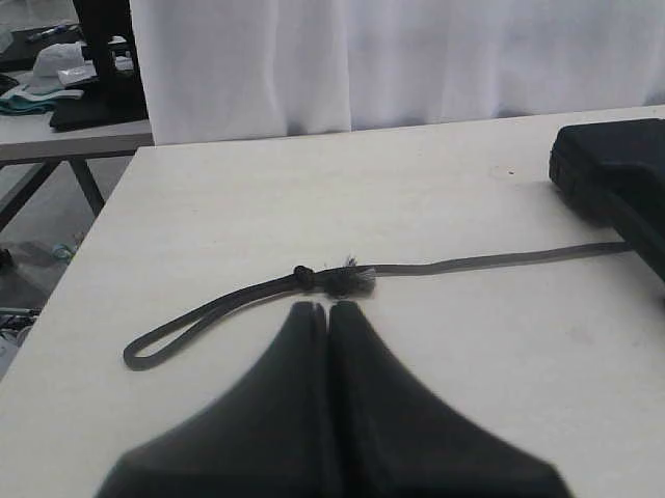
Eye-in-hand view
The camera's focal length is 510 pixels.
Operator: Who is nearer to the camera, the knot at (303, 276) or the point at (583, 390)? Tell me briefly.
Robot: It's the point at (583, 390).
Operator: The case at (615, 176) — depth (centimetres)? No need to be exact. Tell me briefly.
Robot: Its depth is about 42 centimeters.
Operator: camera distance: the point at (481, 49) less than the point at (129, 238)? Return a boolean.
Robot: False
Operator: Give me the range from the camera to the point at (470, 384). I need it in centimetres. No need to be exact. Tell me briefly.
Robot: Approximately 32 centimeters.
